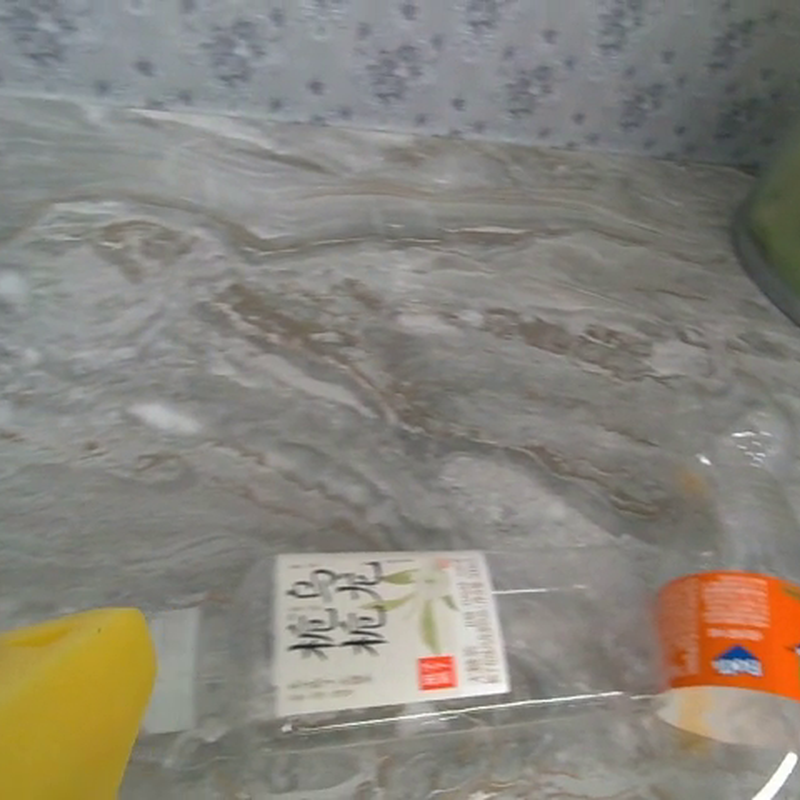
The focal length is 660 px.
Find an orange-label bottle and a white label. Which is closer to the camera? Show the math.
Orange-label bottle: at (734, 634), depth ~ 25.7 cm
White label: at (394, 640), depth ~ 23.1 cm
Compare the depths: 23.1 < 25.7
Closer to the camera: white label
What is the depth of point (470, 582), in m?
0.25
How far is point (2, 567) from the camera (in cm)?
25.2
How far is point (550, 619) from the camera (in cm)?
30.8
